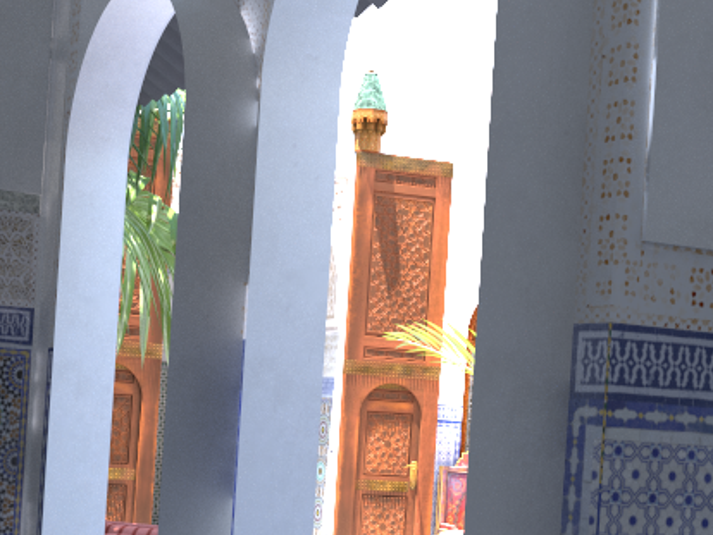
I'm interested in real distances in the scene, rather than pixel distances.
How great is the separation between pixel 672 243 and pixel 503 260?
0.71ft

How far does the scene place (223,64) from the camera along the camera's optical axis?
2.84 metres

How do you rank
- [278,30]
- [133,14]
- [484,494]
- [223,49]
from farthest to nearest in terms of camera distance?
[133,14]
[223,49]
[278,30]
[484,494]

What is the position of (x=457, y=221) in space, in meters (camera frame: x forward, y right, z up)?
(8.67, 0.56, 0.25)

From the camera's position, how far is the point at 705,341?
6.56 ft

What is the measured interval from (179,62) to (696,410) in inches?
125

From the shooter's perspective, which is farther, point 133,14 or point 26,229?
point 26,229

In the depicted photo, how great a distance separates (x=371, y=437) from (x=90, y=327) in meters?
4.99

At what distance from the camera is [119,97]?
337 centimetres

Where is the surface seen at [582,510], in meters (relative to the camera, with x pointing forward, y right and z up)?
(1.92, 0.28, -0.31)

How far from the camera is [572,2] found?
2.01m

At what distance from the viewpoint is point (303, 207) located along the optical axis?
2.53 meters

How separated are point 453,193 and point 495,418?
679 cm

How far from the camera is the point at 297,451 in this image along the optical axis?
250 centimetres

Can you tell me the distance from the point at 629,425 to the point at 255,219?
0.80 m

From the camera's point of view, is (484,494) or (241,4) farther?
(241,4)

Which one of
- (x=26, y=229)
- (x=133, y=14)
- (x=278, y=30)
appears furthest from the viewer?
(x=26, y=229)

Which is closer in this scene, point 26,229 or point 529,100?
point 529,100

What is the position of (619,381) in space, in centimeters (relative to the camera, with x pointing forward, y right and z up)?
(192, 32, -14)

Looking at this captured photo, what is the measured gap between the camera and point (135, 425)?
7.52 meters

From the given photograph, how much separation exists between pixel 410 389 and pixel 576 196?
6.37 meters

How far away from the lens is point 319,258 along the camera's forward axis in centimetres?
254

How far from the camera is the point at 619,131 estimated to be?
1952 millimetres
